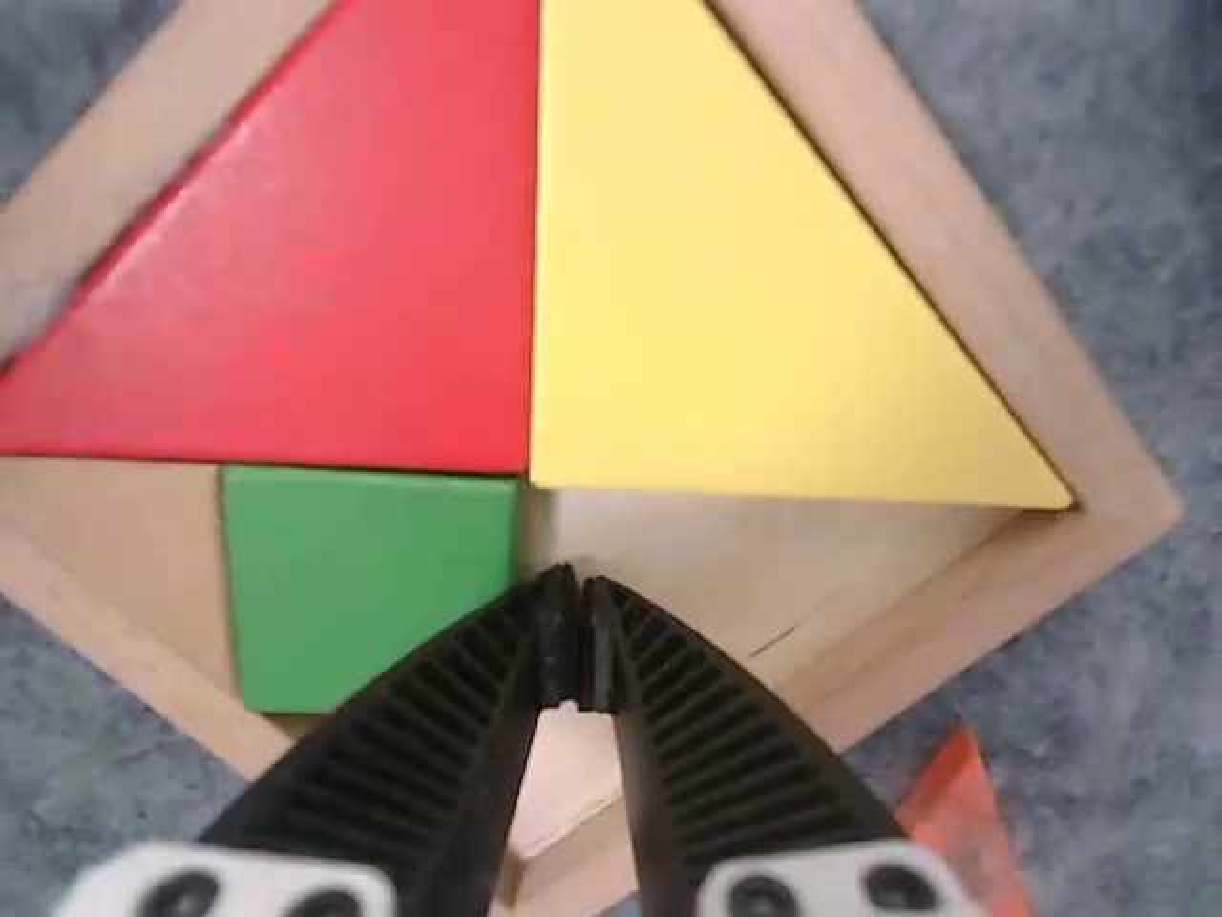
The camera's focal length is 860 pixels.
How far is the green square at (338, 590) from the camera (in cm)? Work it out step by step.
Actual size ≈ 3.5 cm
Opposite edges: (228, 590), (505, 590)
Size in the image = 505 − 228 = 277 px
Depth = focal length × actual size ÷ size in the image = 860 × 3.5 ÷ 277 = 10.9 cm
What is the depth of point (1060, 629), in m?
0.126
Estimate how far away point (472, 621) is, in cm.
10.5
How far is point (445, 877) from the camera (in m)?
0.081
